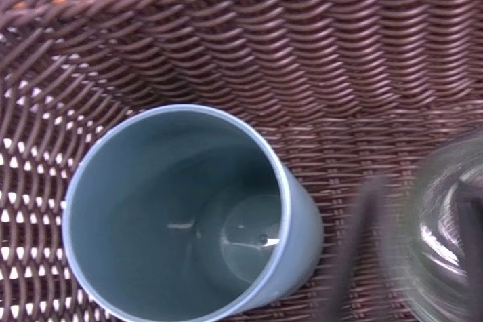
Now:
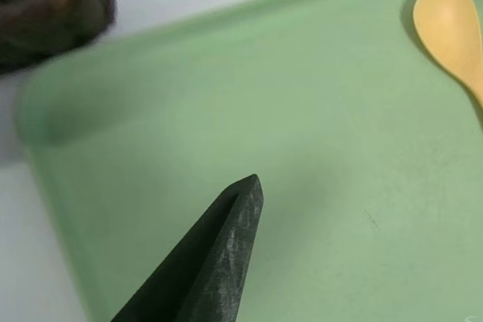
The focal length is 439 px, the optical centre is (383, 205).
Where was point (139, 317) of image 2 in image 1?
on the gripper
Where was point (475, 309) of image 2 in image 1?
out of view
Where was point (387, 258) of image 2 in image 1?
out of view
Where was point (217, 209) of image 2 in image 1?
on the gripper
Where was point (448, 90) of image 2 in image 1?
out of view
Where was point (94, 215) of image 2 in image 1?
out of view
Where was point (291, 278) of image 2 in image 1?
out of view
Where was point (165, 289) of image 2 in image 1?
on the gripper
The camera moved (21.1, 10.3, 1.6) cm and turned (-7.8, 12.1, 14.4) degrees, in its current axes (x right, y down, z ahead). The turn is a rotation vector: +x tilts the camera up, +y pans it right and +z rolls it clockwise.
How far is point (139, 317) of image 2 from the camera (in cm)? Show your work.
Match in image 1: it moves with the camera, so can't triangulate
Depth by eye ≈ 7.4 cm
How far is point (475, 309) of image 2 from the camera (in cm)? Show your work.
Match in image 1: out of view, so can't triangulate
Depth by eye ≈ 26.5 cm
